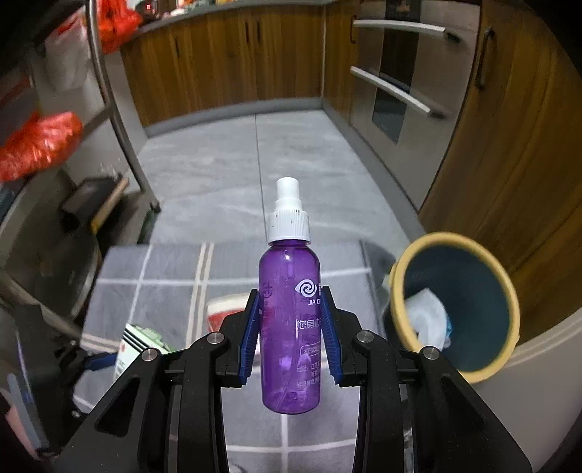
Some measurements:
**Question:** Depth difference? the spot at (x=331, y=104) vs. the spot at (x=426, y=79).
**Answer:** 73.9cm.

**Question:** How much distance separates the camera from the spot at (x=391, y=95)?
**Answer:** 54.9cm.

**Question:** What depth does the camera see the spot at (x=212, y=79) at?
**Answer:** 100.7cm.

**Question:** Which sits in front relative to the camera, the spot at (x=265, y=395) or the spot at (x=243, y=279)?
**Answer:** The spot at (x=265, y=395).

**Question:** The spot at (x=119, y=228) is how far from the camera?
**Answer:** 55.4cm.

